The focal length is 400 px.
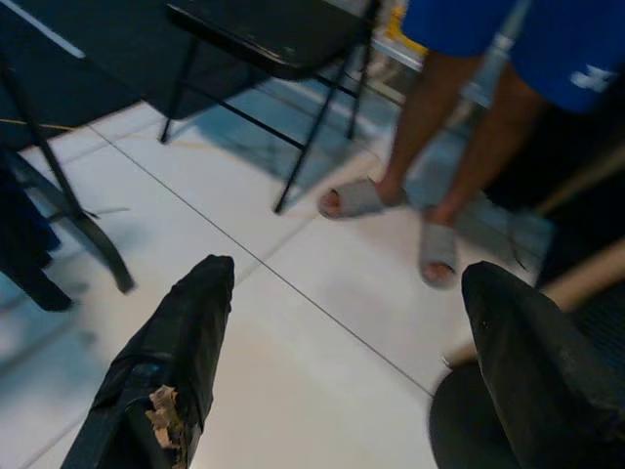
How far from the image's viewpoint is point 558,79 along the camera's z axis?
0.65 m

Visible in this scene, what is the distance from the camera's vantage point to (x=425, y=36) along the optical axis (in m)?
0.76

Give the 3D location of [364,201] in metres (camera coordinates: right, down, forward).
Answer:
(0.135, -0.076, 0.998)

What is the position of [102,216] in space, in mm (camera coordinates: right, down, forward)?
(-477, -36, 902)

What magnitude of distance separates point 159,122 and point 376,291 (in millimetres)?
760

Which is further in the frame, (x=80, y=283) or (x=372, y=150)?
(x=372, y=150)

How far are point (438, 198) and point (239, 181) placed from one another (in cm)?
53.3

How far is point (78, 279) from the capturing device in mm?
810

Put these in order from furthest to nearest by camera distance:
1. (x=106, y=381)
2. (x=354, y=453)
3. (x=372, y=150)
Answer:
(x=372, y=150)
(x=354, y=453)
(x=106, y=381)

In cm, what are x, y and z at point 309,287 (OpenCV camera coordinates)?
(-0.5, 12.1, 86.2)

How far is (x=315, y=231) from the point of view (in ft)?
3.12

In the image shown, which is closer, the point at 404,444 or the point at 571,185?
the point at 404,444

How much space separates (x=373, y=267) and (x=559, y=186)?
0.57 m

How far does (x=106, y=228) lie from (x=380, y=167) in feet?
2.29

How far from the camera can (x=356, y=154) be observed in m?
1.11

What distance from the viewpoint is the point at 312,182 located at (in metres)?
1.03

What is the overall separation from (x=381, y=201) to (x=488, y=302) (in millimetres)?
935

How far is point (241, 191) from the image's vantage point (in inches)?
38.70

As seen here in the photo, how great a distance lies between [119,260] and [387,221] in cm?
61.6

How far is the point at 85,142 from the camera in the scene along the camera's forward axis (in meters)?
1.05

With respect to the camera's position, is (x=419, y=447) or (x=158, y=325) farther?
(x=419, y=447)

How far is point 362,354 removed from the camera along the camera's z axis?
792 mm

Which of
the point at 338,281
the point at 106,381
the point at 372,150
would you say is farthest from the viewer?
the point at 372,150
